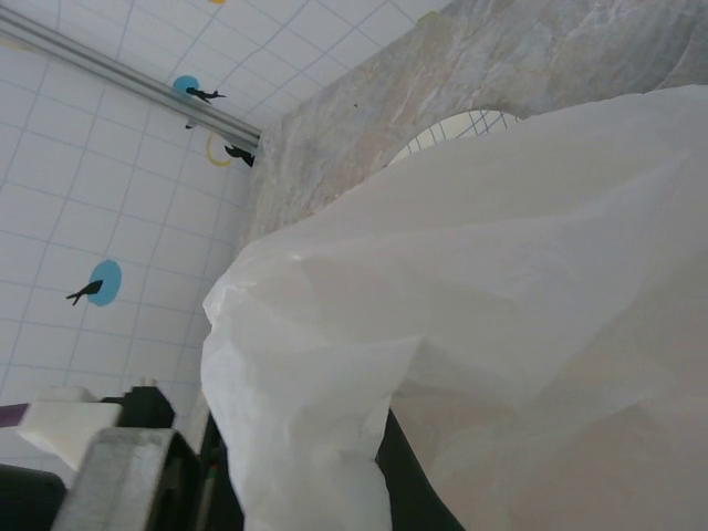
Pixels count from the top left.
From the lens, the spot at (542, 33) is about 14.7 inches away.
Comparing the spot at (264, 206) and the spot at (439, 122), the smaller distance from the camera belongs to the spot at (439, 122).
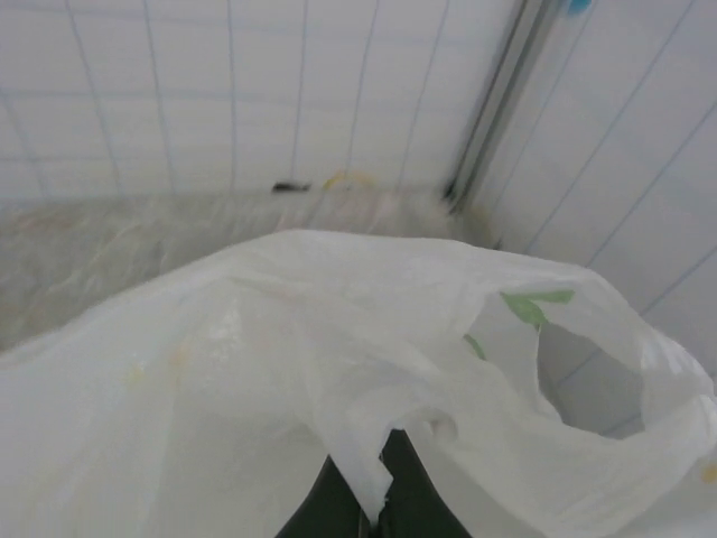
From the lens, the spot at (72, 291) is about 16.5 inches away.
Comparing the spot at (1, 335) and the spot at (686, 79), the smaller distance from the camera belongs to the spot at (686, 79).
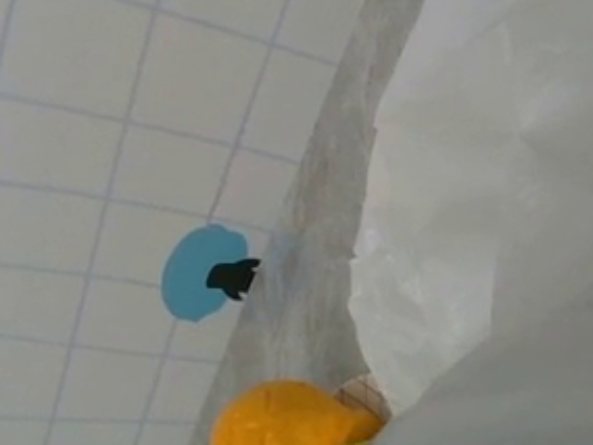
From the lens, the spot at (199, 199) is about 23.2 inches away.
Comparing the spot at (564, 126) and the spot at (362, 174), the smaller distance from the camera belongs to the spot at (564, 126).
